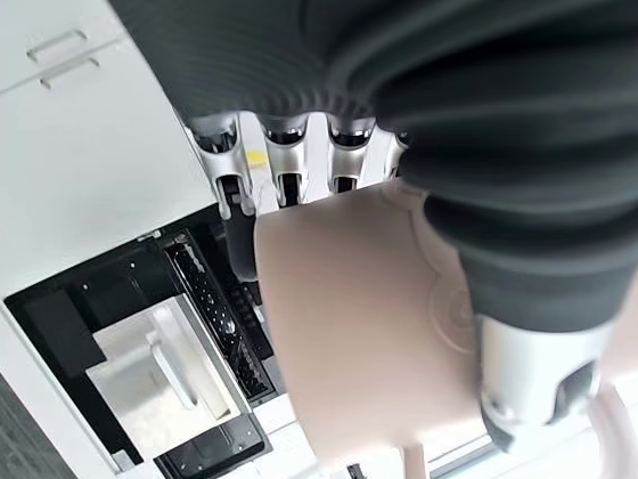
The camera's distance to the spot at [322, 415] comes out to 9.6 cm.
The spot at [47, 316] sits 72.5 cm from the camera.
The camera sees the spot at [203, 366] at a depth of 75.5 cm.
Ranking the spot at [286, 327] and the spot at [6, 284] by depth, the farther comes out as the spot at [6, 284].
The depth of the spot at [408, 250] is 9.7 cm.
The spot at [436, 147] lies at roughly 6.3 cm from the camera.
